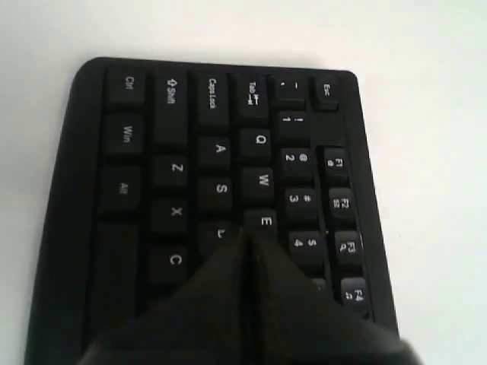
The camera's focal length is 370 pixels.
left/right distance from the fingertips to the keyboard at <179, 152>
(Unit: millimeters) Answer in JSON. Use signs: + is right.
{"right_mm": -29}
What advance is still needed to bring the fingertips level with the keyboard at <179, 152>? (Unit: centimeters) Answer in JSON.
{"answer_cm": 5.6}
